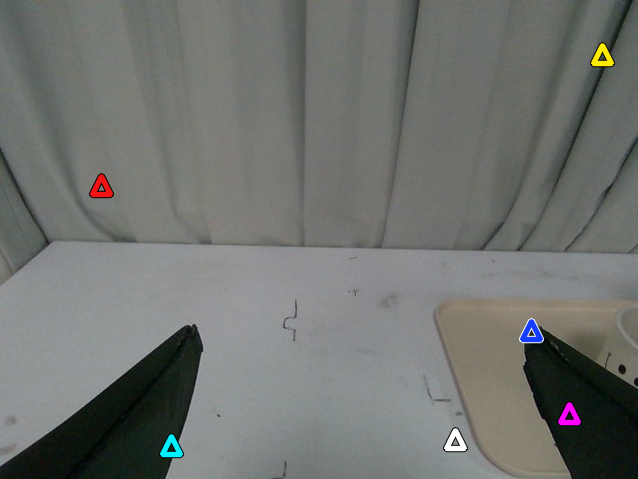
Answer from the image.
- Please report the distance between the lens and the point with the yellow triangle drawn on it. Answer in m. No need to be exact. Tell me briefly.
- About 0.45 m.
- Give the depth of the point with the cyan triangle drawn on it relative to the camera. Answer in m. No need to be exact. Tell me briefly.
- Looks like 0.09 m.
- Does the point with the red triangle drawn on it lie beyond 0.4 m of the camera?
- yes
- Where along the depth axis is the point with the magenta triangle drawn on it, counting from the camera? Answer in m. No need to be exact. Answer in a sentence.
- It's about 0.08 m away.
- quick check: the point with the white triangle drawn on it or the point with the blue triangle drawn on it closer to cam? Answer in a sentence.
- Pretty sure it's the point with the blue triangle drawn on it.
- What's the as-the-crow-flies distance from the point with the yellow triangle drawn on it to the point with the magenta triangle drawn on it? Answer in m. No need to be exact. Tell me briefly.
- About 0.52 m.
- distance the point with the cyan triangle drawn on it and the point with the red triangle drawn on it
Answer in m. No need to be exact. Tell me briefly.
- Just about 0.55 m.
